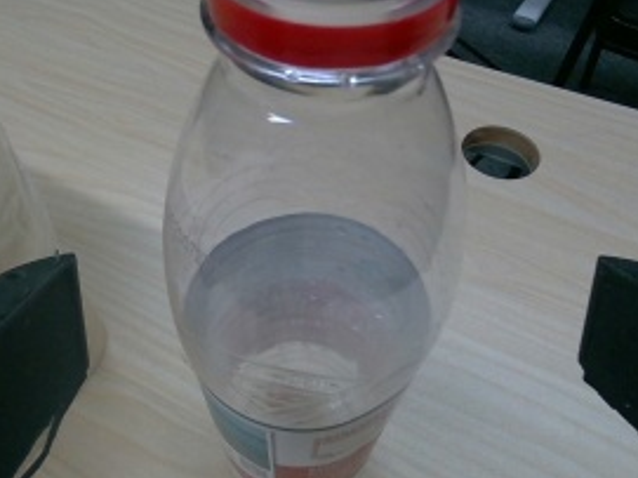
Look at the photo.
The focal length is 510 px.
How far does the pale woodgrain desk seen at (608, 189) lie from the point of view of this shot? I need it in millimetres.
Approximately 326 mm.

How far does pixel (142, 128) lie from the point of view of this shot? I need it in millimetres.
Approximately 354 mm.

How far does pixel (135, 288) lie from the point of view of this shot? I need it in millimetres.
Approximately 279 mm.

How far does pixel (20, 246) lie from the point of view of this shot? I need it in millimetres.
Approximately 167 mm.

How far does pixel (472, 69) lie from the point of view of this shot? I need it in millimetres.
Approximately 395 mm.

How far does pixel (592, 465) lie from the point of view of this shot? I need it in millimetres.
Approximately 232 mm.

